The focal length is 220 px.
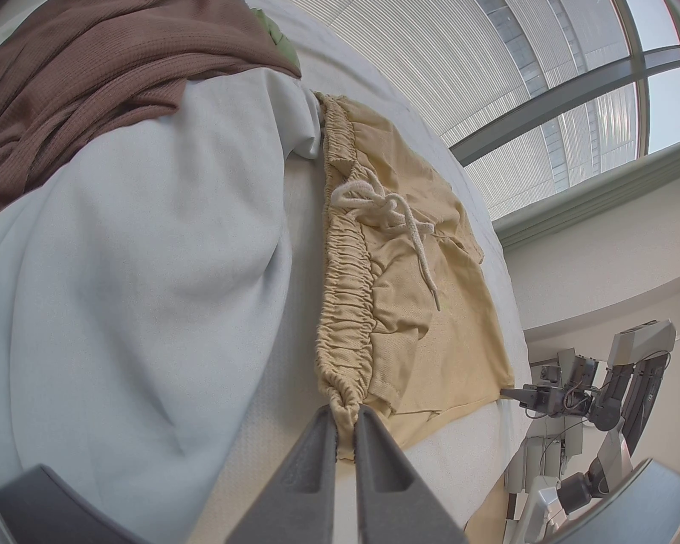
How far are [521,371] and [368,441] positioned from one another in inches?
33.53

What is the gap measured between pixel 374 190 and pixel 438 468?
0.910 ft

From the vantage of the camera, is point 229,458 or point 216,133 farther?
point 216,133

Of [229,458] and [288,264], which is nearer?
[229,458]

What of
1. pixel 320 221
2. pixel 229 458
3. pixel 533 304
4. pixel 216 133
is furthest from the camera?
pixel 533 304

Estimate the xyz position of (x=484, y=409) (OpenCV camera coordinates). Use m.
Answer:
(0.240, 0.221, 0.279)

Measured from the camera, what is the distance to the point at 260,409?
0.319 ft

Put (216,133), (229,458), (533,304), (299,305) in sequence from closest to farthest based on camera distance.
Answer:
(229,458)
(216,133)
(299,305)
(533,304)

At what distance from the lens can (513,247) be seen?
1695 millimetres

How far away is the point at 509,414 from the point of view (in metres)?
0.377

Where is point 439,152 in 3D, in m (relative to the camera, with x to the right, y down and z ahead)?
(0.369, -0.453, 0.740)

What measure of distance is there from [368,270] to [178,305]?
0.100m

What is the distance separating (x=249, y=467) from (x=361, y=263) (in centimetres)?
12.8

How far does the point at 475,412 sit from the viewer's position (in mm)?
254

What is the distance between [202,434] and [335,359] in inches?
2.48

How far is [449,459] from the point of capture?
0.598 feet

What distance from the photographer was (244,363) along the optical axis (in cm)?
8.3

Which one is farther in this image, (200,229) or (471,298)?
(471,298)

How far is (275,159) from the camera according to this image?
13.3 cm

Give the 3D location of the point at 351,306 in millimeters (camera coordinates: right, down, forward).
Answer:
(6, 18, 115)

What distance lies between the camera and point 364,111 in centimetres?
20.9

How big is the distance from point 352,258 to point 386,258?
2.5cm

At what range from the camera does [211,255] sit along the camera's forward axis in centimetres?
8.5
